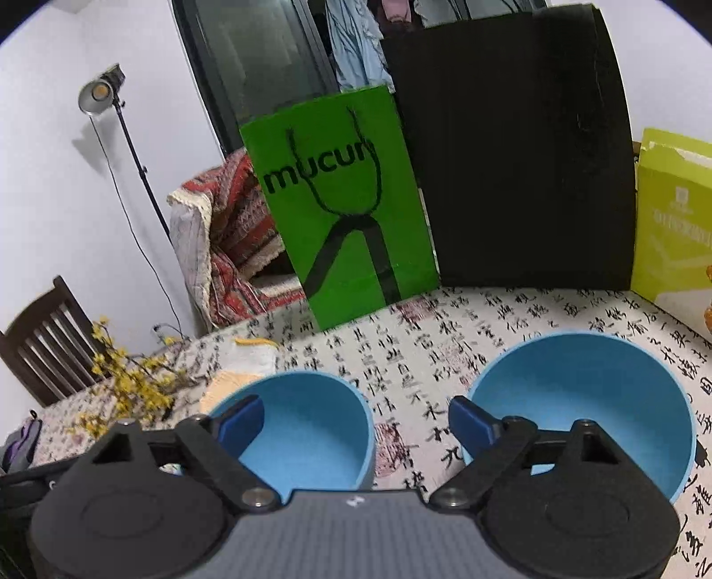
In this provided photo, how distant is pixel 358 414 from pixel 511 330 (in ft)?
0.67

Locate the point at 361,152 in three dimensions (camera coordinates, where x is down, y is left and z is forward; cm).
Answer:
(-18.6, -0.4, 33.2)

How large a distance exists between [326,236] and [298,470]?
25.5 centimetres

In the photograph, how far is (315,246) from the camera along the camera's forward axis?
1.247 ft

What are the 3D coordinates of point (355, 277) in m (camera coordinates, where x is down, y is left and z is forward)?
(-0.055, 0.002, 0.411)

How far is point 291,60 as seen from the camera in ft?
4.50

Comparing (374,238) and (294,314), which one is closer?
(374,238)

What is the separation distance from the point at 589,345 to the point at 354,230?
279 millimetres

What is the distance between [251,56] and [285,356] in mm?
1808

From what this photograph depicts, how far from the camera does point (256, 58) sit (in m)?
1.32

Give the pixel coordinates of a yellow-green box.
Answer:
[672,223]

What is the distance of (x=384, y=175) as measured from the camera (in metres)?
0.35

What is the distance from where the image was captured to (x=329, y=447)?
26.2 cm

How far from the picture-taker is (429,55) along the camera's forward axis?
261 mm

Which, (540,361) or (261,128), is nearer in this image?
(540,361)

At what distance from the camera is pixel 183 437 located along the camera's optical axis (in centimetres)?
7.7

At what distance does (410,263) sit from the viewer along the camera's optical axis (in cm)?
41.8

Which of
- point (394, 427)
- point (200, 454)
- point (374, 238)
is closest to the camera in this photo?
point (200, 454)
